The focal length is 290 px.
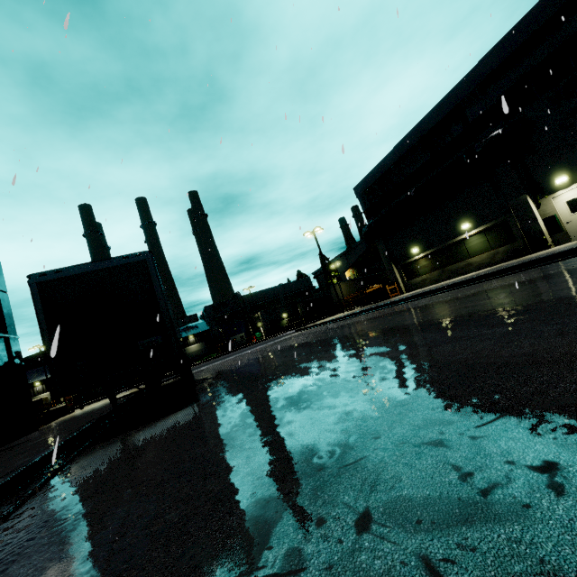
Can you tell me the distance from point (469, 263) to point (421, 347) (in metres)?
18.4

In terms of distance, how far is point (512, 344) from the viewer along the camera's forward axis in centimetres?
320

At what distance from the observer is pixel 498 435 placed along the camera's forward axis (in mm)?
1720

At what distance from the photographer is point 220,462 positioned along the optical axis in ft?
9.15

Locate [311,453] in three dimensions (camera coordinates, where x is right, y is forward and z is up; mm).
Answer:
(184, 2314, -1327)

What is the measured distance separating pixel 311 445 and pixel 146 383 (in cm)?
1769

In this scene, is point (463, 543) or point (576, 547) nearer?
point (576, 547)

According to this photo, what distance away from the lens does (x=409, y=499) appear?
1.46 metres

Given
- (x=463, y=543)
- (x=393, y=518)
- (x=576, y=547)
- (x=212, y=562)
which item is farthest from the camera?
(x=212, y=562)

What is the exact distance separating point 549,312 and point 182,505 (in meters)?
4.94

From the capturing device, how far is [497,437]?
170 cm

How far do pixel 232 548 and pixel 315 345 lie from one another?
9.14 metres

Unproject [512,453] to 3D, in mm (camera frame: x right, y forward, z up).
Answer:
(1186, 1527, -871)

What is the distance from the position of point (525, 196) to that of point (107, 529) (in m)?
20.8

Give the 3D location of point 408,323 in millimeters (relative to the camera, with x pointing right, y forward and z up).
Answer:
(3276, 7852, -945)

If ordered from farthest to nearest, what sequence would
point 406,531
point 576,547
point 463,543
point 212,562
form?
point 212,562
point 406,531
point 463,543
point 576,547

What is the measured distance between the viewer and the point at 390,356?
470 centimetres

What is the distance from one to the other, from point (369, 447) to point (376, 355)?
3.22m

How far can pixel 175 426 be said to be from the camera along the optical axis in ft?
16.9

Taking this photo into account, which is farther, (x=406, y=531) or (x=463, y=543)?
(x=406, y=531)

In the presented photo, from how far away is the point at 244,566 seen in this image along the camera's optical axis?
55.1 inches

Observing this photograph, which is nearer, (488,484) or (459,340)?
(488,484)

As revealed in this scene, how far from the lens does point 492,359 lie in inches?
117
